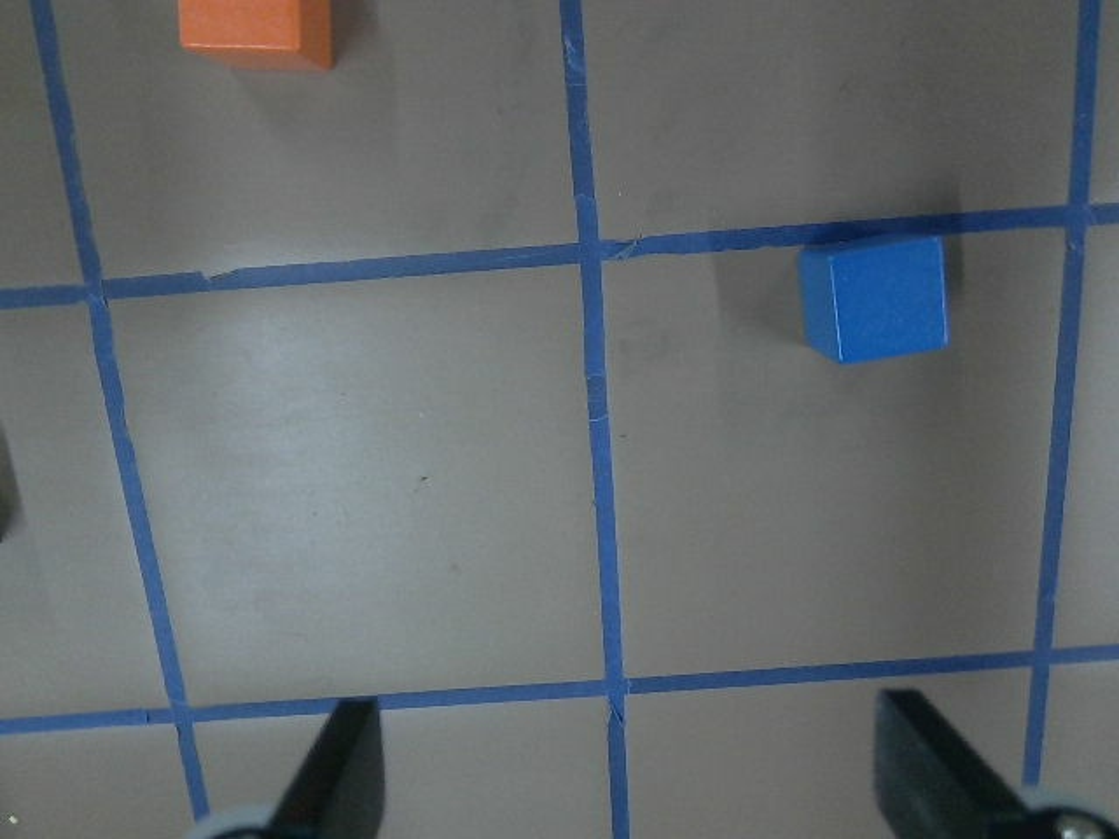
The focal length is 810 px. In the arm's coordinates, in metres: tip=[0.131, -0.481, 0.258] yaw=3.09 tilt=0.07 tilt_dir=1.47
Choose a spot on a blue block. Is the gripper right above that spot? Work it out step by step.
Blue block: at (871, 292)
Going straight down, the gripper lands at: (588, 443)
Gap right in the picture ≈ 0.121 m
Gap up in the picture ≈ 0.075 m
Picture right, in the arm's axes = (cos(yaw), sin(yaw)) = (cos(3.09), sin(3.09)) = (-0.999, 0.052)
Picture up, in the arm's axes = (-sin(yaw), cos(yaw)) = (-0.052, -0.999)
Move = gap right · picture right + gap up · picture up = 0.121 · (-0.999, 0.052) + 0.075 · (-0.052, -0.999) = (-0.125, -0.069) m
Goal = tip + move = (0.131, -0.481) + (-0.125, -0.069) = (0.006, -0.550) m
Distance to move = √((-0.125)² + (-0.069)²) = 0.143 m
Lined up (within 0.02 m)? 0.143 ≥ 0.02, so no
